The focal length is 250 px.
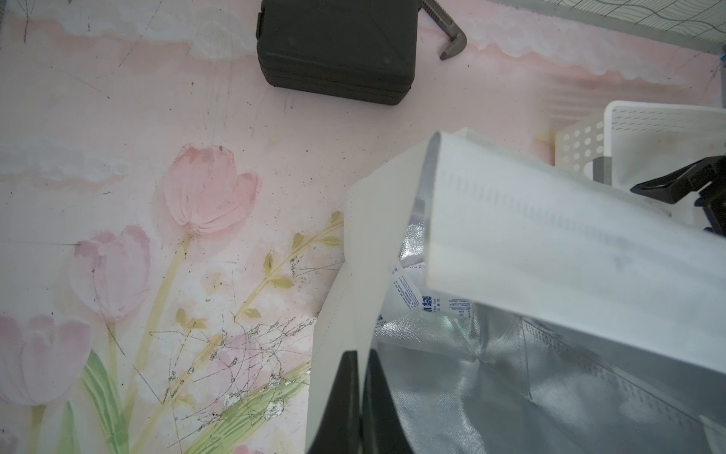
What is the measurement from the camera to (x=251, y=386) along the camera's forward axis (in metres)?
0.31

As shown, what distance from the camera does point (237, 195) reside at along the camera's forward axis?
32.5cm

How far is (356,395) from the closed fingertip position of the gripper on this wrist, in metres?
0.02

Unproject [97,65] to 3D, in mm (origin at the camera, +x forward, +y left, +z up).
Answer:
(311, 320, 179)

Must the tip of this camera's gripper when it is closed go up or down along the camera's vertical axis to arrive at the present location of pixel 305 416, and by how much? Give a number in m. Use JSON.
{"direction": "down", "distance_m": 0.177}

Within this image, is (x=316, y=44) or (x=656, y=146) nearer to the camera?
(x=316, y=44)

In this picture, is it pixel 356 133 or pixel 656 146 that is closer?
pixel 356 133

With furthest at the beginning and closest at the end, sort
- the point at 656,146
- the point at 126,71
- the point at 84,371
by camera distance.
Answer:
the point at 656,146 → the point at 126,71 → the point at 84,371

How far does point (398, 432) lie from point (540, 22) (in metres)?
0.58

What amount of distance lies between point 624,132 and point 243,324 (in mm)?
614

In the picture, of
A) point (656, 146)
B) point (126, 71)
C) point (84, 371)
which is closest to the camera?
point (84, 371)

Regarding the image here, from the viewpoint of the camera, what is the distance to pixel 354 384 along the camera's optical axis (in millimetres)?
76

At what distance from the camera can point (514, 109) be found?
15.66 inches

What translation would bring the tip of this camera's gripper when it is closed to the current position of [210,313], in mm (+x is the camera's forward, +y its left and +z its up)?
(214, 180, -55)

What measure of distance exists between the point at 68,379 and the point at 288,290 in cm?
25.1

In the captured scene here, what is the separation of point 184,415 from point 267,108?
36.6 cm

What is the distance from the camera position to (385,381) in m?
0.08

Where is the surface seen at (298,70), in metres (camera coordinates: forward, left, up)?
(0.301, 0.070, 0.166)

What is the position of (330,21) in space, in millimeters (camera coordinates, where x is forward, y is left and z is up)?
(294, 31, 216)

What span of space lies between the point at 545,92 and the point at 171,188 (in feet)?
1.85

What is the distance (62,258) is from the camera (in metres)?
0.29

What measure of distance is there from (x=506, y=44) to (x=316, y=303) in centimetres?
47.2

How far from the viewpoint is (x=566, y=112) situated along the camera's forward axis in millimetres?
412

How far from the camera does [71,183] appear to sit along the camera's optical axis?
0.975 feet

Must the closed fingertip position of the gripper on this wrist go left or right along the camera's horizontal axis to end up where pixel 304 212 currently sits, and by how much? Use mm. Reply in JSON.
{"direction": "left", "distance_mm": 70}

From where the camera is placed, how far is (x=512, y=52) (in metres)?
0.41

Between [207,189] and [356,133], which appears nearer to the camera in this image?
[207,189]
